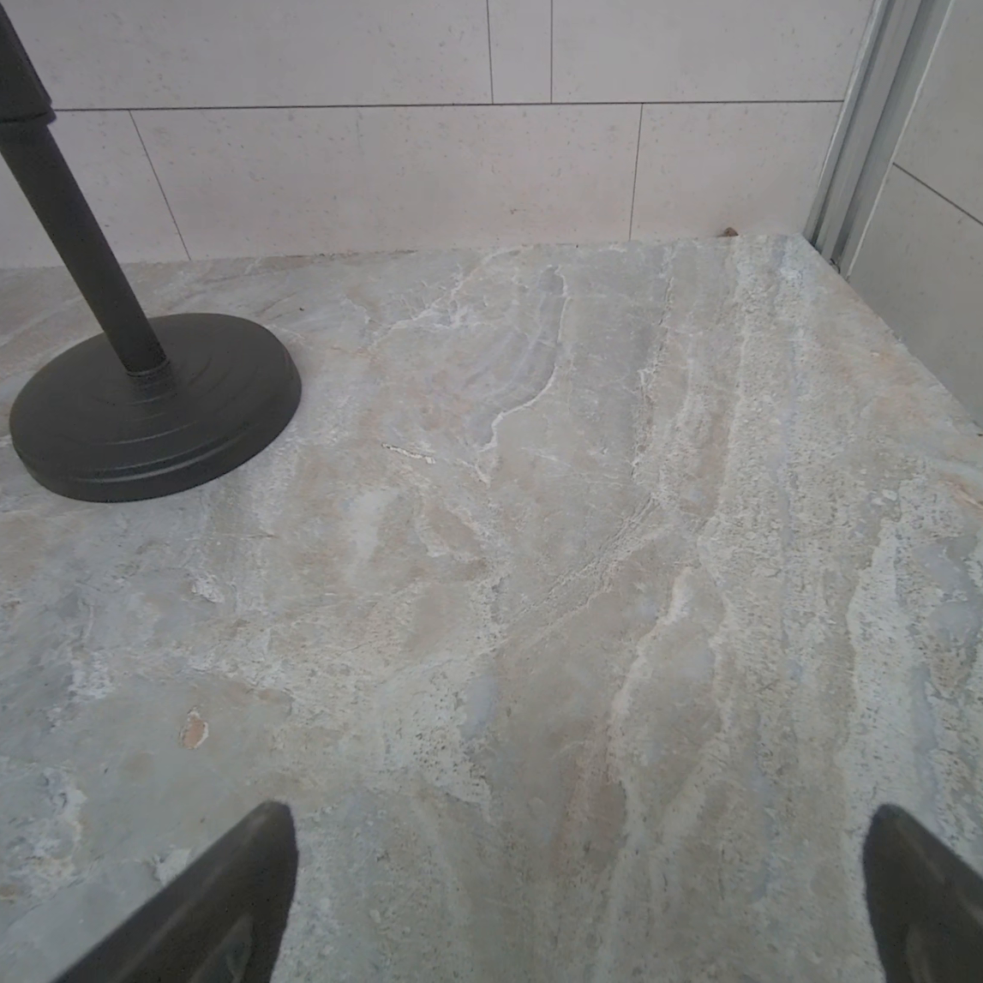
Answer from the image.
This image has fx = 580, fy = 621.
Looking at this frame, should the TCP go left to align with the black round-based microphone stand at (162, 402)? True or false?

true

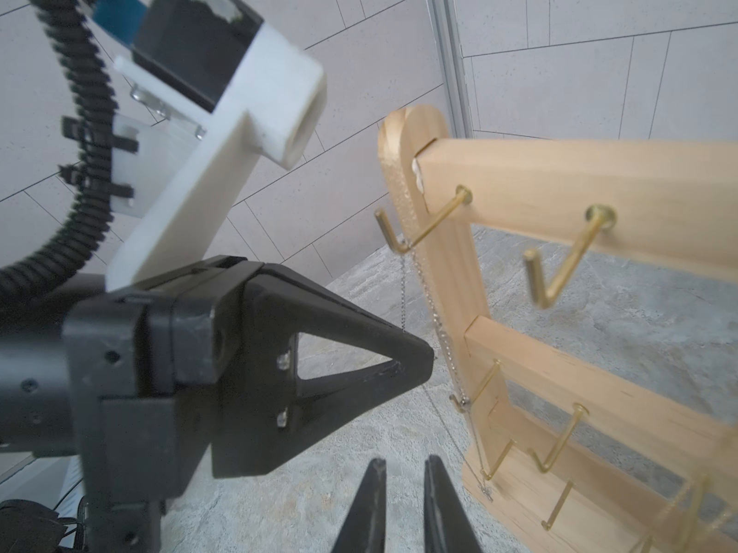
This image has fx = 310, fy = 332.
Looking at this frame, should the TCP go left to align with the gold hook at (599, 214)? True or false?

false

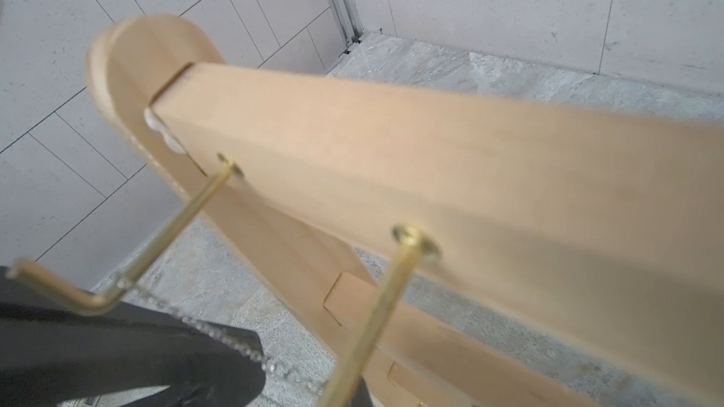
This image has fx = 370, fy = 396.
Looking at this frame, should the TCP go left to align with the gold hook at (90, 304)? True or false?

true

